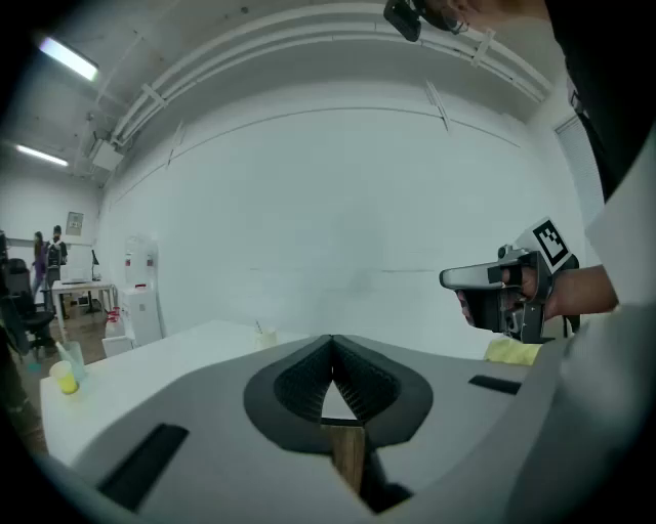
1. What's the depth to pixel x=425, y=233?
I'd estimate 72.9 centimetres.
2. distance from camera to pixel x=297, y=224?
It's roughly 79.7 centimetres from the lens.
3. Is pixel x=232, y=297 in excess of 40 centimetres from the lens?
yes
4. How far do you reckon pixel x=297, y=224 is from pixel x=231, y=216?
My estimate is 44.7 centimetres.
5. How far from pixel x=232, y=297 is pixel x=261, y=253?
Around 34.2 centimetres, point to point.
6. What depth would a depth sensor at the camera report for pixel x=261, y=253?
I'd say 81.9 centimetres.
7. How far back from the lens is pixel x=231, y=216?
Pixel x=231, y=216 sits about 84.0 centimetres away.
